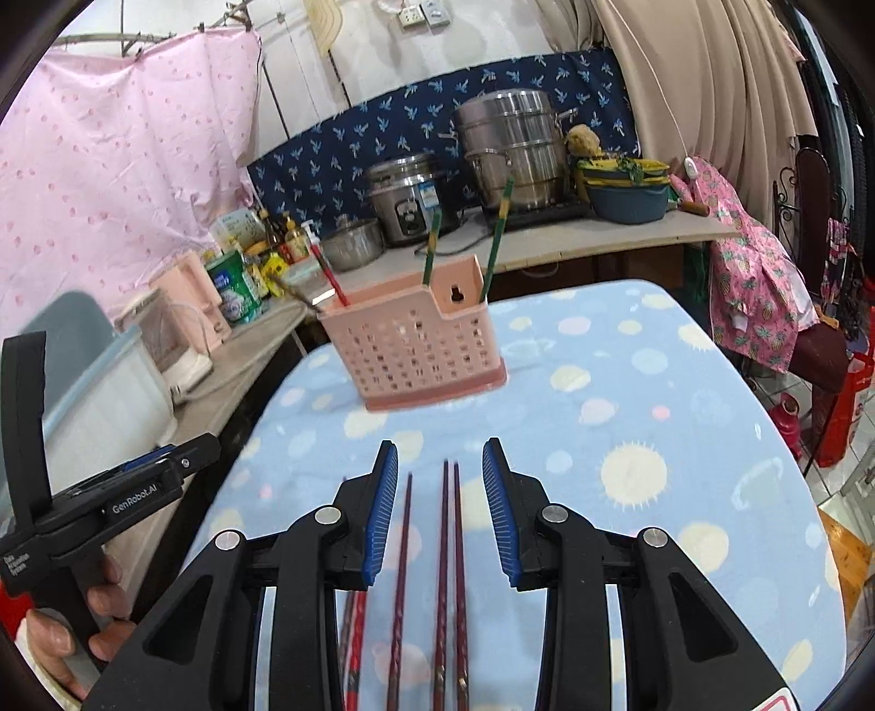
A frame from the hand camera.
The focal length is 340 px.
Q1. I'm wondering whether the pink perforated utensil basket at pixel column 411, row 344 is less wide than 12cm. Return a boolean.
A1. False

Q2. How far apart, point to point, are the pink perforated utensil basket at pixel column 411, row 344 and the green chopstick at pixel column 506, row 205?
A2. Roughly 17.5cm

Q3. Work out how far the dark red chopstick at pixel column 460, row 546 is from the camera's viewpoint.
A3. Roughly 25.0cm

